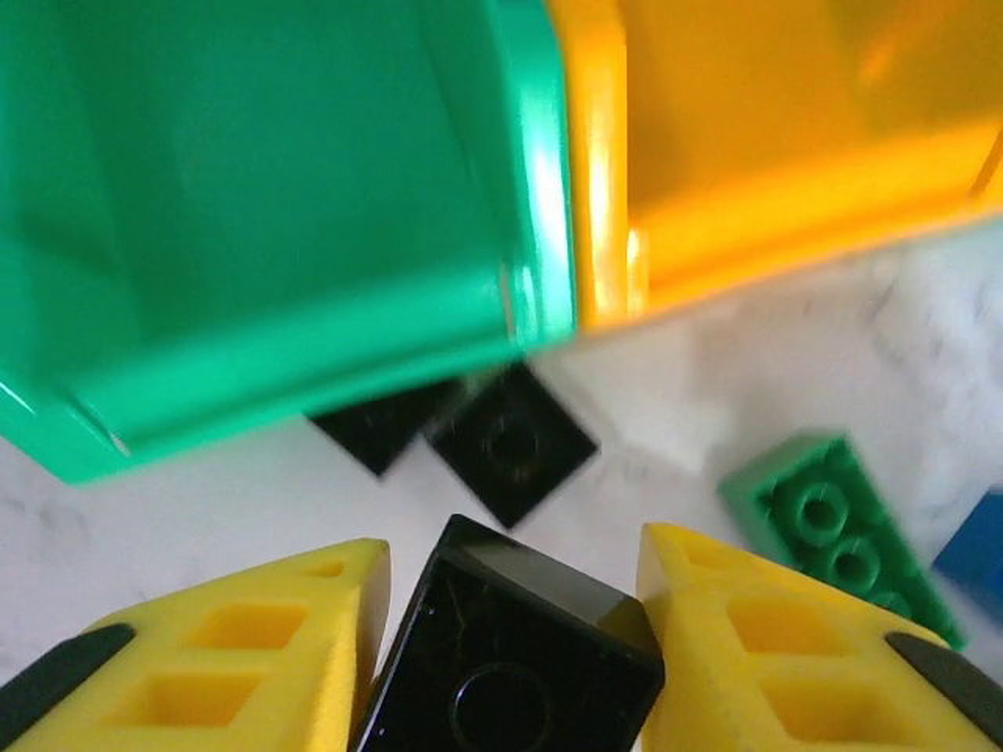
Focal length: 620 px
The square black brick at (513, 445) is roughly 29 mm across.
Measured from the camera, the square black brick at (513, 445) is 151 mm away.
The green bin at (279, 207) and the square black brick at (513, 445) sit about 93 mm from each other.
